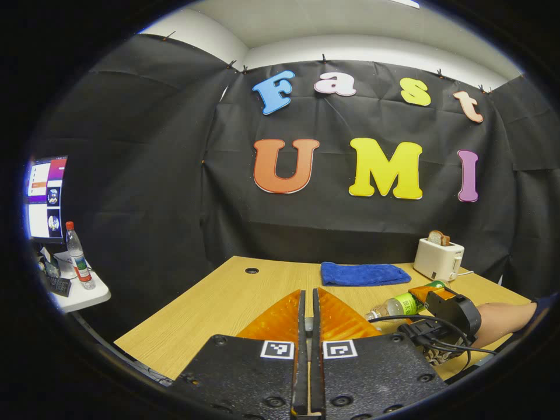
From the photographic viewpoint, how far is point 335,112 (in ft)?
2.598

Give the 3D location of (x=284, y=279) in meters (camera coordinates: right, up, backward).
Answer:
(0.010, -0.279, -0.617)

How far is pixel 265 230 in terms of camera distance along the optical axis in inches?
33.03

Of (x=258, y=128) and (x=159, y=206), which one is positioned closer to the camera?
(x=159, y=206)

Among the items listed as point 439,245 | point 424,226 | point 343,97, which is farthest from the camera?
point 343,97

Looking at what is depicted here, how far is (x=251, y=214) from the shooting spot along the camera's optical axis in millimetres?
857

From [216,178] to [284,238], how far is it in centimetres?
47.2

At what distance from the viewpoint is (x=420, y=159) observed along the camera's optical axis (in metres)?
0.646

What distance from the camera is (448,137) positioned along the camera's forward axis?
0.593m

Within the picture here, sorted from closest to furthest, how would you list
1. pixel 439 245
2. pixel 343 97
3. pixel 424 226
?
pixel 439 245
pixel 424 226
pixel 343 97

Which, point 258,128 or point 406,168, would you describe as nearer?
point 406,168

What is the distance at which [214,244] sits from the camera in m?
0.909

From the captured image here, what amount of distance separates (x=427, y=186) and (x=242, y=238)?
0.914 meters

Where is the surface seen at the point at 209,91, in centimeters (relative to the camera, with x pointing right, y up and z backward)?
(-45.4, 79.0, -83.8)

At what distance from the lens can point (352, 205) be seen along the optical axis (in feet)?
2.436

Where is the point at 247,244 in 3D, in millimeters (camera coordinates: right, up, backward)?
(-163, -186, -881)

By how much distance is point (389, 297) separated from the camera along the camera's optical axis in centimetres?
44.0

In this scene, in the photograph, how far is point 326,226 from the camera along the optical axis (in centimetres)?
76.3

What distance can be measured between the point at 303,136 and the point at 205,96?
0.654 meters

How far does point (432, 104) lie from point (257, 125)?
102.4 centimetres

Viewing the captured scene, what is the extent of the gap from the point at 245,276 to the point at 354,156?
0.724m

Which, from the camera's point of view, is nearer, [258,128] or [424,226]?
[424,226]

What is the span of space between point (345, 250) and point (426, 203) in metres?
0.447
